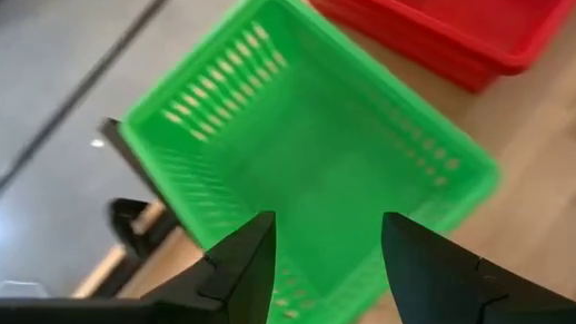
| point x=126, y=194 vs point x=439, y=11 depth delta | 128.0 centimetres |
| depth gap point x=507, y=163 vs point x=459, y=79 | 12.4 centimetres |
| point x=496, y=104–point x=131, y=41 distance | 174.8 centimetres |
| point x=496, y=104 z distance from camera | 34.0 centimetres |
